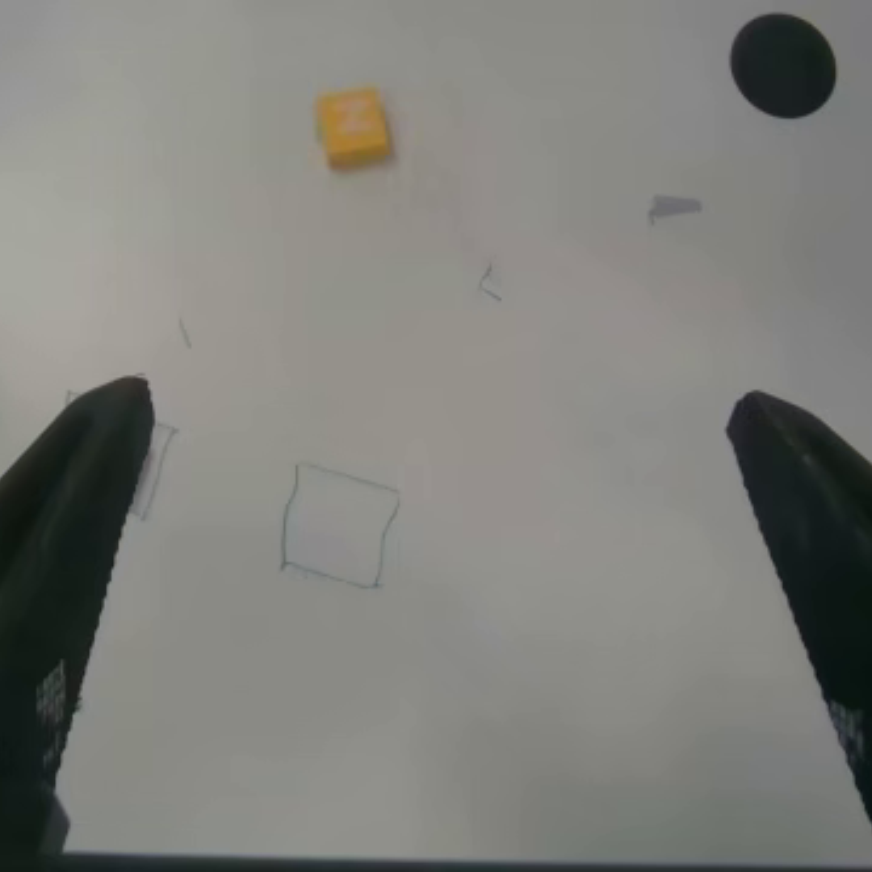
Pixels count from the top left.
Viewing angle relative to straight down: 11°
